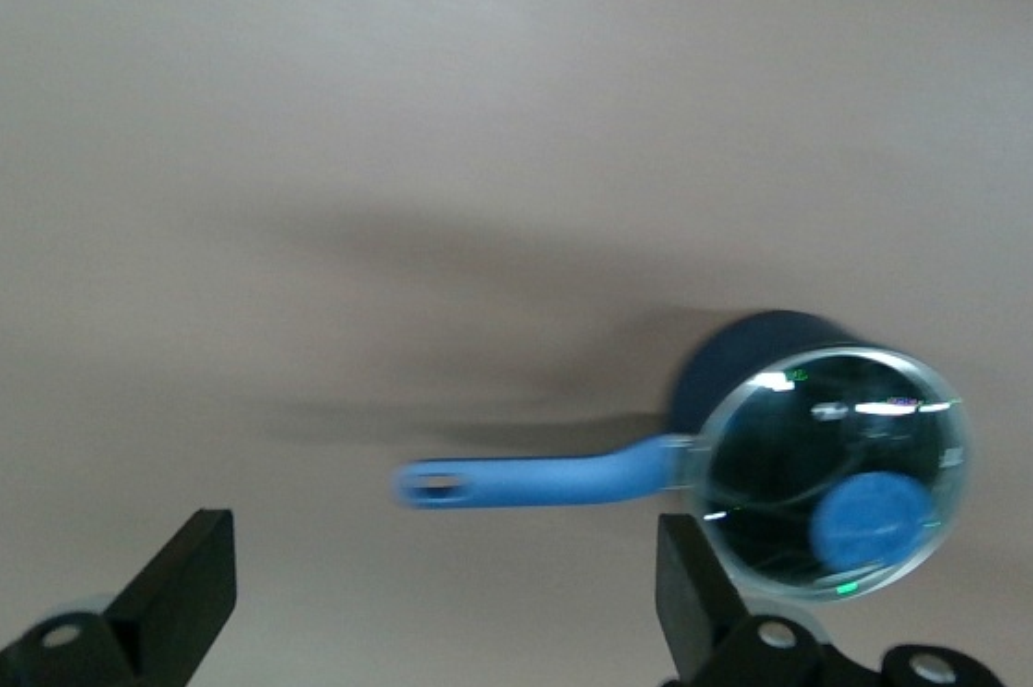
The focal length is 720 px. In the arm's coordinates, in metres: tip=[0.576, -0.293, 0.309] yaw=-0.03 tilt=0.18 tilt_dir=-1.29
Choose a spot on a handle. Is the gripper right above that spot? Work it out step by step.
Handle: pixel (534, 482)
Going straight down, the gripper lands at: (451, 227)
Offset right in the image ≈ 0.044 m
Offset up in the image ≈ -0.124 m
Image right, in the arm's axes = (cos(yaw), sin(yaw)) = (cos(-0.03), sin(-0.03)) = (1.000, -0.030)
Image up, in the arm's axes = (-sin(yaw), cos(yaw)) = (0.030, 1.000)
Move = offset right × image right + offset up × image up = 0.044 × (1.000, -0.030) + (-0.124) × (0.030, 1.000) = (0.040, -0.125) m
New position = tip + move = (0.576, -0.293) + (0.040, -0.125) = (0.616, -0.418) m
Distance to move = √(0.040² + (-0.125)²) = 0.131 m
Lined up (within 0.02 m)? 0.131 ≥ 0.02, so no
